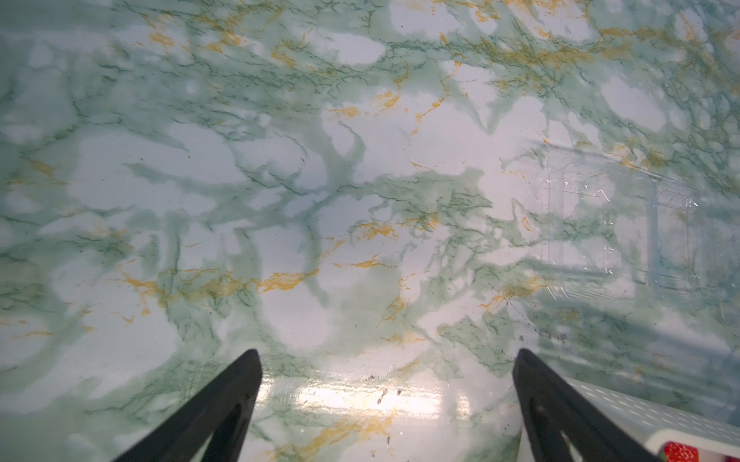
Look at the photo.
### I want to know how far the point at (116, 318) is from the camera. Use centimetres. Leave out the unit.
14.9

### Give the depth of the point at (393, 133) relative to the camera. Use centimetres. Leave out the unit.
19.5

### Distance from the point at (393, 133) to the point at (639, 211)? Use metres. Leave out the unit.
0.248

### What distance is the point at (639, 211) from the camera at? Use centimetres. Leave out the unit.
24.7

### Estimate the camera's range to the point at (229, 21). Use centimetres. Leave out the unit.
17.3

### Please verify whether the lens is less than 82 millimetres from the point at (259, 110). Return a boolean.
False

